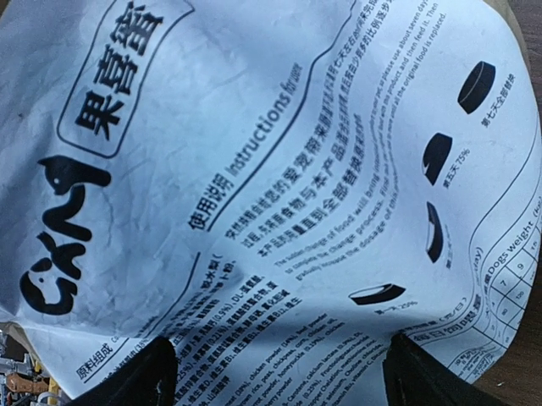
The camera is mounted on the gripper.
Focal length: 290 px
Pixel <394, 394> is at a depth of 79 millimeters.
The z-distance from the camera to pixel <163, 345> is 84 millimeters.
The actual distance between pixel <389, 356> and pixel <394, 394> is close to 15 millimeters.
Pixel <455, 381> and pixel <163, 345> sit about 90 millimeters from each other.
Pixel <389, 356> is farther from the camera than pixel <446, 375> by 31 millimeters.
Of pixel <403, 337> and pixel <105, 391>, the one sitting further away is pixel <403, 337>.
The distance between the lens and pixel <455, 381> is 55 millimeters.
